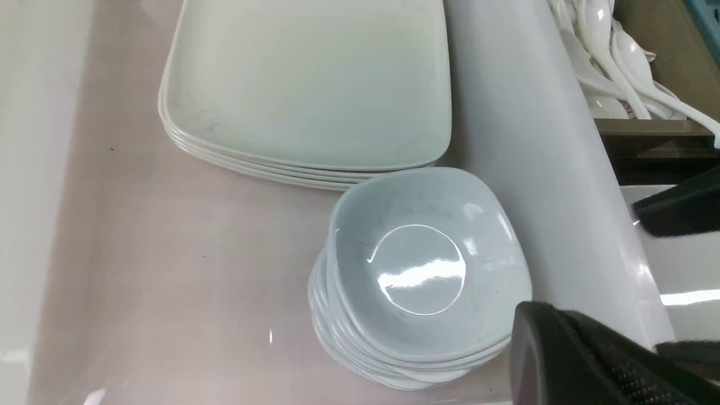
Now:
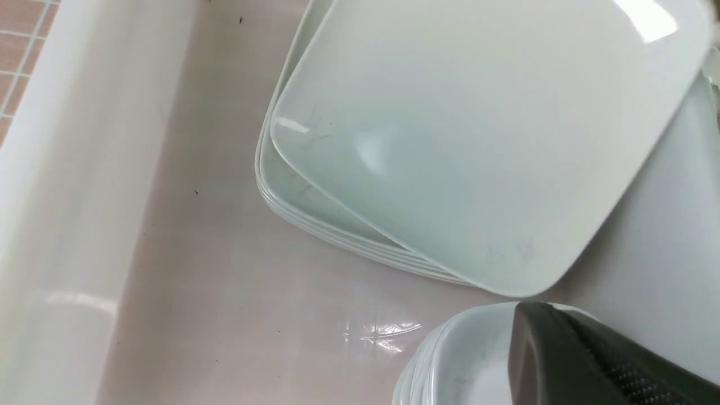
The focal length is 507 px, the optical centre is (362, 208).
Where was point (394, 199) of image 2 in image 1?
[292, 124]
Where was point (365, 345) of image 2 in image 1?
[287, 256]
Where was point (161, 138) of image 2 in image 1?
[70, 106]
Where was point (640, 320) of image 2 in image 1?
[514, 184]
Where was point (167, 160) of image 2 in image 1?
[79, 125]
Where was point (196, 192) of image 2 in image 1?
[109, 149]
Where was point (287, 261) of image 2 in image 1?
[205, 196]
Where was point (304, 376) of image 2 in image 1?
[234, 290]
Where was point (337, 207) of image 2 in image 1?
[239, 135]
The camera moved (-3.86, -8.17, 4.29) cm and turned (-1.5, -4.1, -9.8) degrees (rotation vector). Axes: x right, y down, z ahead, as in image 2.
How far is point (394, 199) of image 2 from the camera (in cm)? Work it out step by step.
In image 1: (292, 124)
Lens distortion: small
Without the rotation = (292, 124) rotated by (1.5, 4.1, 9.8) degrees = (345, 103)
Disparity in y = 103 − 199 = -96 px
Pixels from centre = 103 − 208 = -105 px
Depth = (focal length × move down − pixels from centre × move ahead) / disparity = (507 × (-8.17) − (-105) × 4.29) / (-96) = (-4142.19 − (-450.45)) / (-96) = -3691.74 / (-96) = 38.5 cm
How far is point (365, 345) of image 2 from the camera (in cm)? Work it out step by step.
In image 1: (287, 256)
Lens distortion: small
Without the rotation = (287, 256) rotated by (1.5, 4.1, 9.8) degrees = (318, 232)
Disparity in y = 232 − 345 = -113 px
Pixels from centre = 232 − 208 = 24 px
Depth = (focal length × move down − pixels from centre × move ahead) / disparity = (507 × (-8.17) − 24 × 4.29) / (-113) = (-4142.19 − 102.96) / (-113) = -4245.15 / (-113) = 37.6 cm
